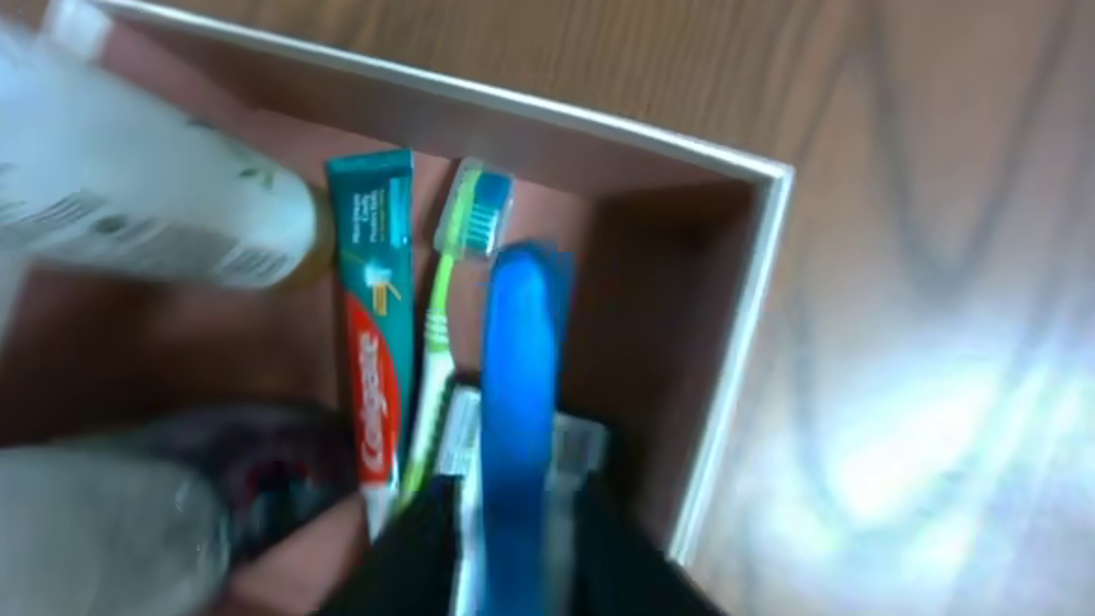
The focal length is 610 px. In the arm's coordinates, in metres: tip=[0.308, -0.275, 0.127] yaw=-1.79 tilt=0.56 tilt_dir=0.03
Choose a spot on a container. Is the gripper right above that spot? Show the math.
Container: at (81, 353)
Going straight down, the gripper lands at: (496, 504)
Offset right in the image ≈ -0.162 m
Offset up in the image ≈ 0.020 m
Image right, in the arm's axes = (cos(yaw), sin(yaw)) = (cos(-1.79), sin(-1.79)) = (-0.217, -0.976)
Image up, in the arm's axes = (-sin(yaw), cos(yaw)) = (0.976, -0.217)
Move = offset right × image right + offset up × image up = -0.162 × (-0.217, -0.976) + 0.020 × (0.976, -0.217) = (0.055, 0.154) m
Goal = tip + move = (0.308, -0.275) + (0.055, 0.154) = (0.363, -0.121) m
Distance to move = √(0.055² + 0.154²) = 0.164 m
Lined up (within 0.02 m)? 0.164 ≥ 0.02, so no
